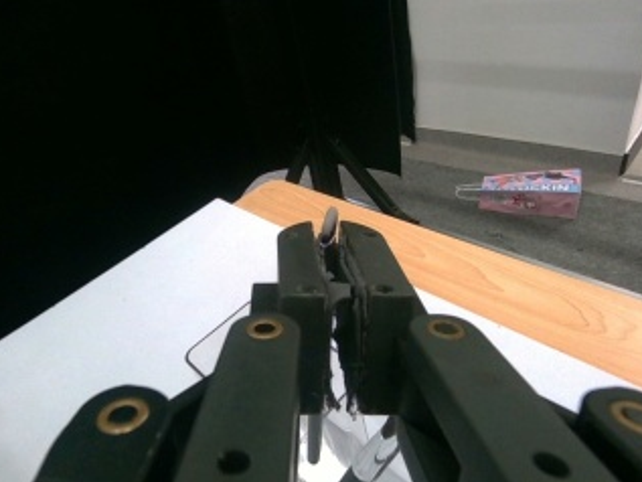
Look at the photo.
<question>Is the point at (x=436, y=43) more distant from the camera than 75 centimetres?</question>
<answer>yes</answer>
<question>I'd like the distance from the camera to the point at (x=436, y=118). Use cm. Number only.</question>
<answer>184.5</answer>
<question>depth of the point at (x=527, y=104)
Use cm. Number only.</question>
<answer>156.6</answer>
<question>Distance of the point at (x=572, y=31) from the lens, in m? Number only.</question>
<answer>1.356</answer>
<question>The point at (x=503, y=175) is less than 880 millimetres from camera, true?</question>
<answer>no</answer>
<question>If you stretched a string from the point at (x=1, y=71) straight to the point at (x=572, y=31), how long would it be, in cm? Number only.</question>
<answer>153.2</answer>
